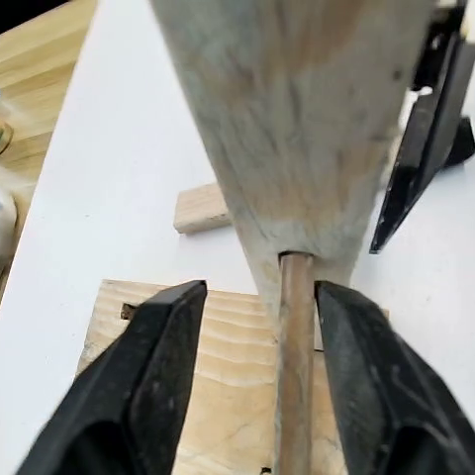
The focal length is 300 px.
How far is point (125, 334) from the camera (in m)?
0.066
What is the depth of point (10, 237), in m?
0.380
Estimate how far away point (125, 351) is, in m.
0.062
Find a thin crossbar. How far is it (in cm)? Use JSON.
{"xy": [295, 375], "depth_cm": 9.1}
